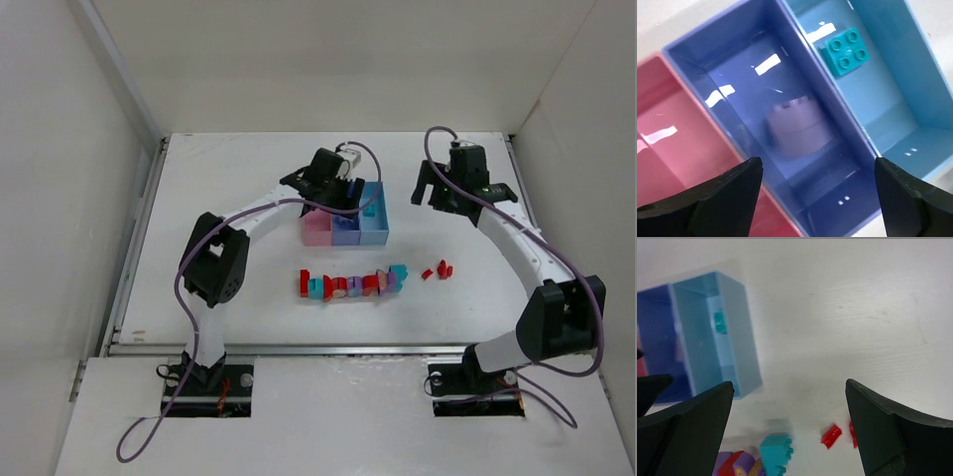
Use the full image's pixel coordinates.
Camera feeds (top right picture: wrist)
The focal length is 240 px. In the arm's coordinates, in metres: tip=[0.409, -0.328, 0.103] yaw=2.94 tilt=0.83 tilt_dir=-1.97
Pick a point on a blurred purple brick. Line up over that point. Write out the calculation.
Blurred purple brick: at (795, 127)
Going straight down, the gripper lands at: (805, 149)
Gap right in the image ≈ -0.009 m
Gap up in the image ≈ 0.019 m
Image right, in the arm's axes = (cos(yaw), sin(yaw)) = (cos(2.94), sin(2.94)) = (-0.980, 0.200)
Image up, in the arm's axes = (-sin(yaw), cos(yaw)) = (-0.200, -0.980)
Move = gap right · image right + gap up · image up = -0.009 · (-0.980, 0.200) + 0.019 · (-0.200, -0.980) = (0.005, -0.020) m
Target = tip + move = (0.409, -0.328) + (0.005, -0.020) = (0.414, -0.348) m
Distance to move = √(0.005² + (-0.020)²) = 0.021 m
Lined up before moving (within 0.02 m)? 0.021 ≥ 0.02, so no
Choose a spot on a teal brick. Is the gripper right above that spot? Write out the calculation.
Teal brick: at (846, 50)
Going straight down, the gripper lands at: (805, 149)
Gap right in the image ≈ 0.036 m
Gap up in the image ≈ 0.083 m
Image right, in the arm's axes = (cos(yaw), sin(yaw)) = (cos(2.94), sin(2.94)) = (-0.980, 0.200)
Image up, in the arm's axes = (-sin(yaw), cos(yaw)) = (-0.200, -0.980)
Move = gap right · image right + gap up · image up = 0.036 · (-0.980, 0.200) + 0.083 · (-0.200, -0.980) = (-0.052, -0.074) m
Target = tip + move = (0.409, -0.328) + (-0.052, -0.074) = (0.357, -0.402) m
Distance to move = √((-0.052)² + (-0.074)²) = 0.090 m
Lined up (within 0.02 m)? 0.090 ≥ 0.02, so no
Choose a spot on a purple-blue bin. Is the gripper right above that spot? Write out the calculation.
Purple-blue bin: at (750, 76)
Going straight down, the gripper lands at: (805, 149)
Gap right in the image ≈ -0.045 m
Gap up in the image ≈ 0.062 m
Image right, in the arm's axes = (cos(yaw), sin(yaw)) = (cos(2.94), sin(2.94)) = (-0.980, 0.200)
Image up, in the arm's axes = (-sin(yaw), cos(yaw)) = (-0.200, -0.980)
Move = gap right · image right + gap up · image up = -0.045 · (-0.980, 0.200) + 0.062 · (-0.200, -0.980) = (0.032, -0.070) m
Target = tip + move = (0.409, -0.328) + (0.032, -0.070) = (0.441, -0.398) m
Distance to move = √(0.032² + (-0.070)²) = 0.077 m
Lined up (within 0.02 m)? 0.077 ≥ 0.02, so no
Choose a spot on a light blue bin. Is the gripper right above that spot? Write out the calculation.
Light blue bin: at (923, 95)
Going straight down, the gripper lands at: (805, 149)
Gap right in the image ≈ 0.101 m
Gap up in the image ≈ 0.044 m
Image right, in the arm's axes = (cos(yaw), sin(yaw)) = (cos(2.94), sin(2.94)) = (-0.980, 0.200)
Image up, in the arm's axes = (-sin(yaw), cos(yaw)) = (-0.200, -0.980)
Move = gap right · image right + gap up · image up = 0.101 · (-0.980, 0.200) + 0.044 · (-0.200, -0.980) = (-0.108, -0.023) m
Target = tip + move = (0.409, -0.328) + (-0.108, -0.023) = (0.301, -0.351) m
Distance to move = √((-0.108)² + (-0.023)²) = 0.110 m
Lined up (within 0.02 m)? 0.110 ≥ 0.02, so no
